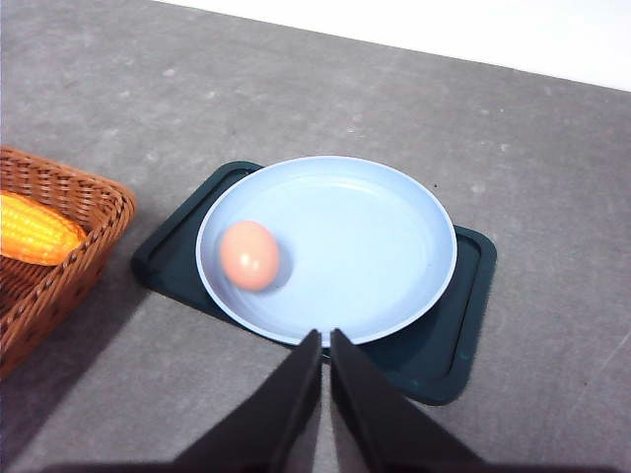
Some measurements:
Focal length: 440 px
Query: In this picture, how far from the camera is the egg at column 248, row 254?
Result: Roughly 31.9cm.
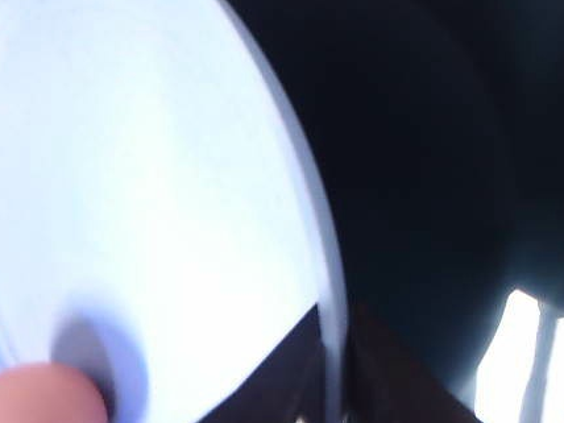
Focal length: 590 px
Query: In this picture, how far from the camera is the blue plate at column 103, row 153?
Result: Roughly 17.4cm.
